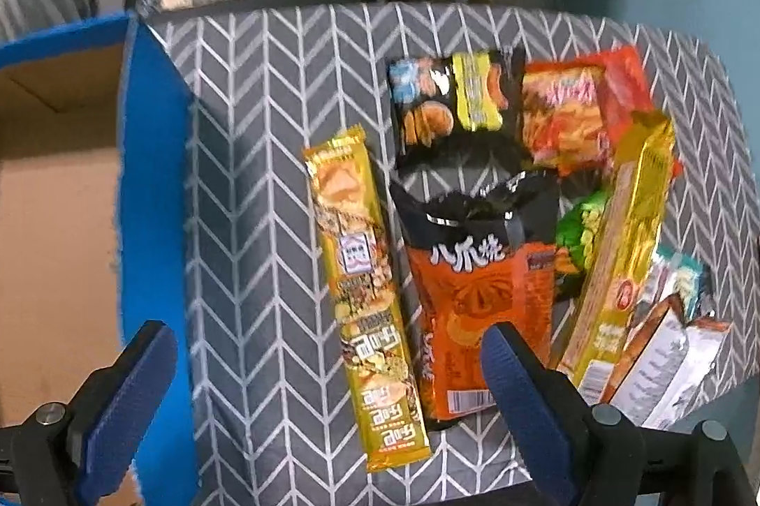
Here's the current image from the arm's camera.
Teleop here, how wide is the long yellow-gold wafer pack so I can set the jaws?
4 cm

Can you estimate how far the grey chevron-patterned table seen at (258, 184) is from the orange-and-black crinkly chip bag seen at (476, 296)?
16 cm

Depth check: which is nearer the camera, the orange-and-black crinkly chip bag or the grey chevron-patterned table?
the orange-and-black crinkly chip bag

